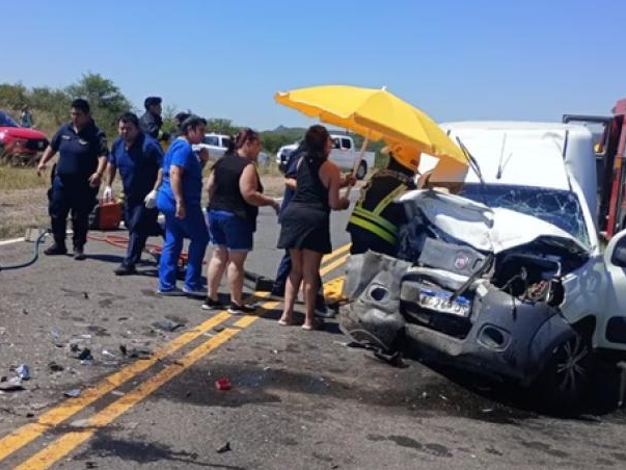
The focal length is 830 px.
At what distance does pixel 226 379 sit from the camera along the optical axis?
20.2 feet

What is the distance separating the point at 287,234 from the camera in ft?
24.8

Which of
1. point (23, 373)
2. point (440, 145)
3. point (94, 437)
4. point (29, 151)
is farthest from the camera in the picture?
point (29, 151)

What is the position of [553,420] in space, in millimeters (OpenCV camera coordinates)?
(1755, 1350, 6024)

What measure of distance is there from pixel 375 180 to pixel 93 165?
389 centimetres

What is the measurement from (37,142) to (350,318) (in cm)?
2047

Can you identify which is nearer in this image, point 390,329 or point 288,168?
point 390,329

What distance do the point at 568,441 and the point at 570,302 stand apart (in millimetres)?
1115

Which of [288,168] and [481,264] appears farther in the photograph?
[288,168]

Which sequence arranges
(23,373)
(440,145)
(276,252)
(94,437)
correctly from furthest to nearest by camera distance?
(276,252)
(440,145)
(23,373)
(94,437)

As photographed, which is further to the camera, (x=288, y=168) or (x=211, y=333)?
(x=288, y=168)

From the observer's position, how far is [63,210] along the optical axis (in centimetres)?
973

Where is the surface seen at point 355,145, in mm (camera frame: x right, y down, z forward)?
(2331, -4912, 45434)

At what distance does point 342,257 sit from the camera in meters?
12.9

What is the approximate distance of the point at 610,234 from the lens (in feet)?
50.9

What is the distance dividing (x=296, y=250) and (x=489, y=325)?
7.21 ft

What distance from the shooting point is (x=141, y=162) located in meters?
9.15

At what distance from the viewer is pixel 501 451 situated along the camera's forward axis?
5210mm

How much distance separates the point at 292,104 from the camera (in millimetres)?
7532

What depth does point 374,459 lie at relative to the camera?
485cm

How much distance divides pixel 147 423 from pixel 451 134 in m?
5.34

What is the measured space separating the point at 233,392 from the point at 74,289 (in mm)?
3209

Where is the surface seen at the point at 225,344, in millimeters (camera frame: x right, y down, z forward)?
(-742, 932, 7089)
